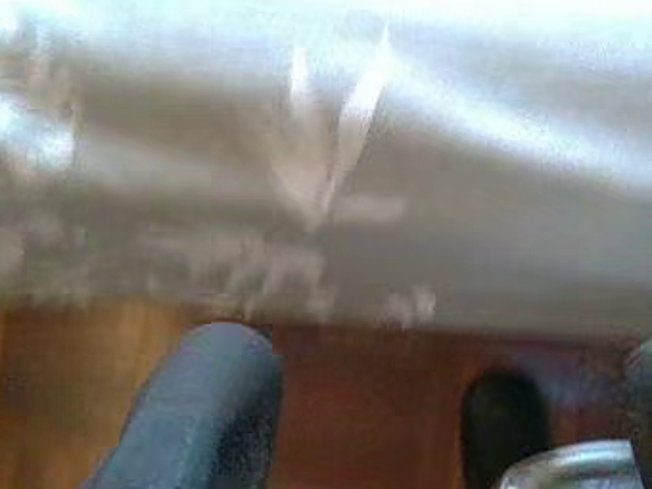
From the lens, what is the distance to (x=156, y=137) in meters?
0.256

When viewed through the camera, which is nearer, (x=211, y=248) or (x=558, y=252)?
(x=558, y=252)

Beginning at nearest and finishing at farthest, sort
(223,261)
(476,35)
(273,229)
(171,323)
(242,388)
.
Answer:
(242,388) < (476,35) < (273,229) < (223,261) < (171,323)

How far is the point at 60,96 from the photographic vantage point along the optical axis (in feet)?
0.840

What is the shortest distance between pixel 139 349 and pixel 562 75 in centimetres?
51.4

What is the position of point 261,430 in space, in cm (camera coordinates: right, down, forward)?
(-0.8, 2.2, 9.0)

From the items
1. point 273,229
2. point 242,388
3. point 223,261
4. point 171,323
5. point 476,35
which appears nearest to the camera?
point 242,388

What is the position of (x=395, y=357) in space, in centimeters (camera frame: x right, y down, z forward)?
(5.7, 9.5, 63.2)

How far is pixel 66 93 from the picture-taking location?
10.05 inches

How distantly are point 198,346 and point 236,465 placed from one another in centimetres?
2.0

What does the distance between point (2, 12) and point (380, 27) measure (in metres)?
0.117

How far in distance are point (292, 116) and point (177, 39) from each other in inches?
1.57

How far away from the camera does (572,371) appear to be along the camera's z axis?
60.2 centimetres

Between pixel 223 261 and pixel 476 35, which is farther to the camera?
pixel 223 261

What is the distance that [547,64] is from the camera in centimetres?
21.7

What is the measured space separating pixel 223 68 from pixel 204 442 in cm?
18.2

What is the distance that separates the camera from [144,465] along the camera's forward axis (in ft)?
0.221

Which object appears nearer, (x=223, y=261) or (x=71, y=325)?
(x=223, y=261)

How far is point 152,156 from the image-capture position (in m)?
0.262

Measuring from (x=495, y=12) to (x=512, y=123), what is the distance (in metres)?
0.031

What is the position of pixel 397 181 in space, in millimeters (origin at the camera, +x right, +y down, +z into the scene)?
(22, -20, 244)

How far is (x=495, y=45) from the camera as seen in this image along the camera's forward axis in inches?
8.60

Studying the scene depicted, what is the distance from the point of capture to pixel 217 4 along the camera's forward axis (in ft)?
0.765
